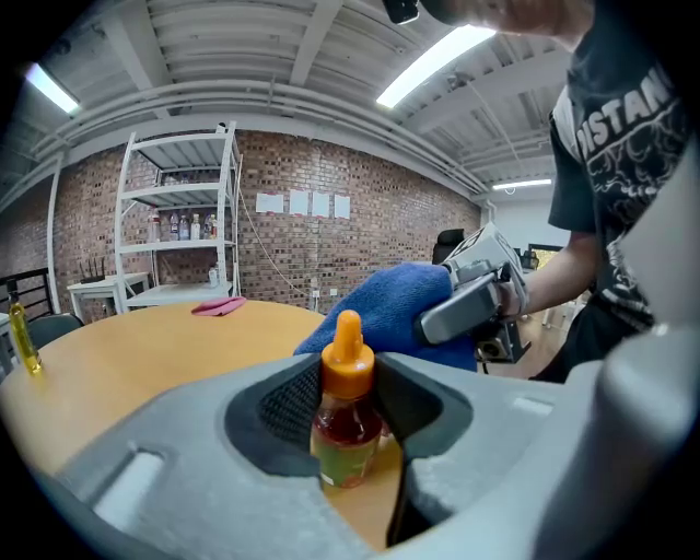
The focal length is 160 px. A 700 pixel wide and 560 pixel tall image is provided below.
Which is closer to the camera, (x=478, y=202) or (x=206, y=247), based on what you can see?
(x=206, y=247)

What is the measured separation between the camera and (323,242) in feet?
6.55

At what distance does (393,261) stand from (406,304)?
8.388 ft

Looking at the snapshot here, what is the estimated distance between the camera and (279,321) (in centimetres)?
47.3

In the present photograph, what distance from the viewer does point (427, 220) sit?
9.133 feet

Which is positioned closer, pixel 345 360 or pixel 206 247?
pixel 345 360

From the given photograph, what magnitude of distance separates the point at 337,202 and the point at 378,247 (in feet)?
2.89

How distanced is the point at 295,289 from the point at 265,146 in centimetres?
173.6

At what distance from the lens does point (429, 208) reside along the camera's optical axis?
276.7cm

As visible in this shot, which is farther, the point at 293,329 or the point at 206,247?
the point at 206,247

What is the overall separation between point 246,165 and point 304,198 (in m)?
0.76

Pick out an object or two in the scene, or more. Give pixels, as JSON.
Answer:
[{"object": "bottle", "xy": [346, 428]}]

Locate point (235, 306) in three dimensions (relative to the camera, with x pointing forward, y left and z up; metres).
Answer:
(0.526, 0.409, -0.113)

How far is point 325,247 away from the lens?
6.624 feet

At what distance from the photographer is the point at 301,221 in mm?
1826

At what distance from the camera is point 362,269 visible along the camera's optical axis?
2.33 m

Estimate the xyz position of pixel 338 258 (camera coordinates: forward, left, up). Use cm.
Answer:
(212.5, 13.1, 22.1)

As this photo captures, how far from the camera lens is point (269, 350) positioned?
0.32m
